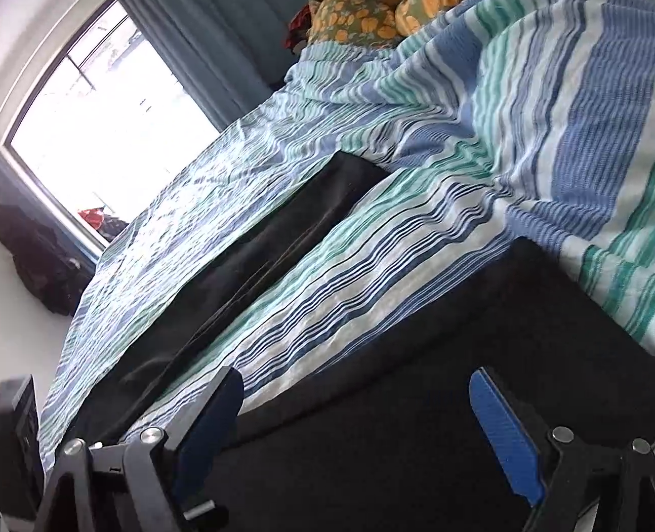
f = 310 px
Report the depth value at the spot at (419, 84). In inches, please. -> The camera is 14.0 inches from the spot at (419, 84).
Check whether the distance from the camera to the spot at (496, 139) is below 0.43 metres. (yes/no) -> yes
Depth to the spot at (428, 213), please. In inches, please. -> Roughly 9.4 inches from the viewpoint.
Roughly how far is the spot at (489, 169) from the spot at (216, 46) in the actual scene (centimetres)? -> approx 226.7 centimetres
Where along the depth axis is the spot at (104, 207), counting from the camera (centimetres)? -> I'd estimate 275.0 centimetres.
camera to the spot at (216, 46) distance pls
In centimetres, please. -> Maybe 169.3 centimetres.
